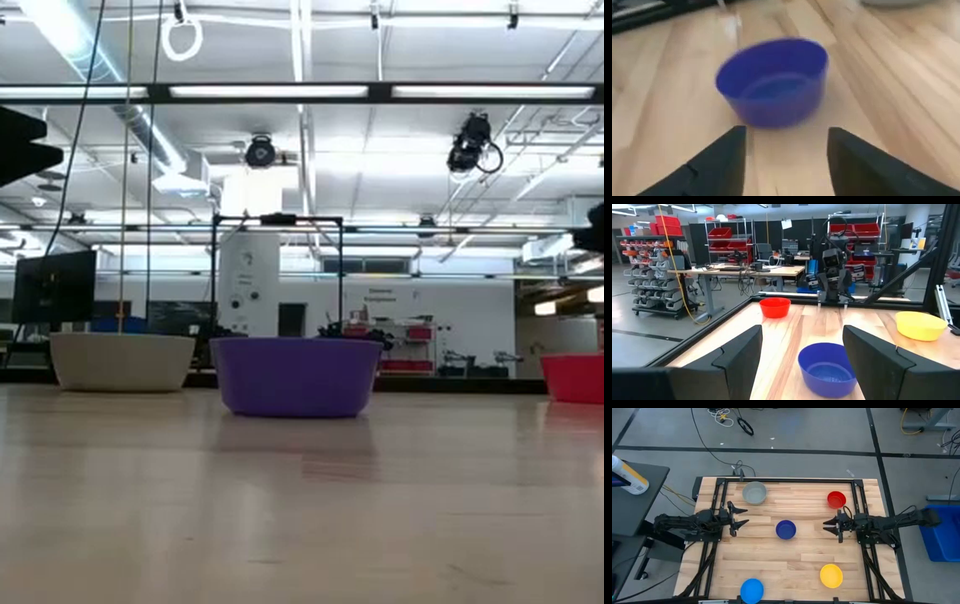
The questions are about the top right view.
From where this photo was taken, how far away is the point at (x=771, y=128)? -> 12.6in.
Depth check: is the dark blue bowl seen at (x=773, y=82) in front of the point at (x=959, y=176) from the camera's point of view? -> Nope.
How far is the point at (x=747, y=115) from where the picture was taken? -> 12.1in.
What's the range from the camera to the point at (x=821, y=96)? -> 12.8in.
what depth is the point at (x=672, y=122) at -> 14.2in.
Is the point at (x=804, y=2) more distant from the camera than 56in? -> Nope.
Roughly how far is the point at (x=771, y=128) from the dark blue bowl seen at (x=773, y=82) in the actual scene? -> 2.8in.
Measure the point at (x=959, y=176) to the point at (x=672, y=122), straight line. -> 11.4in.
